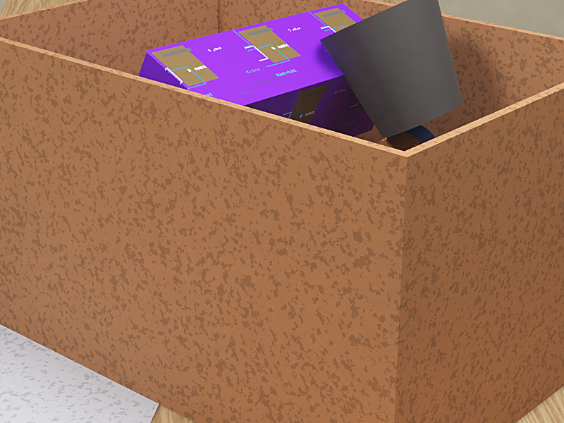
> Tell me if the cup @ (398, 65) is beyond 200 cm from the camera. (yes/no)
No
> How far does point (502, 95) lie from the point of view of this shot?
89.6 cm
> Find which of point (171, 193) and point (282, 15) lies farther from the camera.
Point (282, 15)
> What distance is there between point (525, 233) and the cup @ (398, 65)?
14.3 cm
> Say the depth of point (522, 142).
73.0 cm
> Let me know the depth of point (492, 417).
79.4 cm
> please estimate depth for point (96, 182)
81.6 cm
> Say the depth of point (525, 233).
76.3 cm
